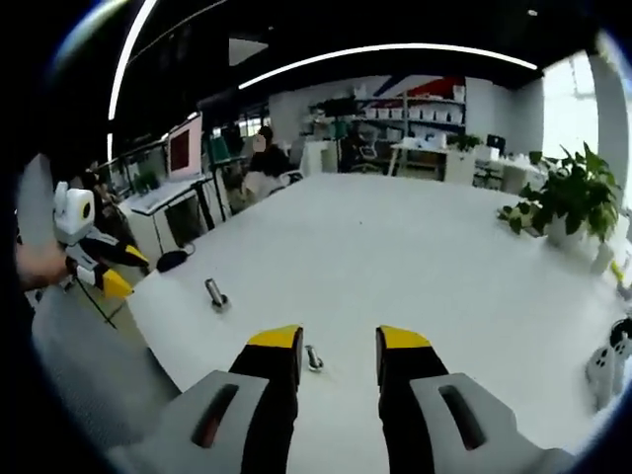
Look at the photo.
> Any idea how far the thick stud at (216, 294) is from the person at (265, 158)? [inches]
94.1
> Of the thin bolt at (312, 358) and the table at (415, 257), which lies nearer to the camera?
thin bolt
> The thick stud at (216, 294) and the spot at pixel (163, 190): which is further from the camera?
spot at pixel (163, 190)
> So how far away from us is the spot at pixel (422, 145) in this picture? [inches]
107.5
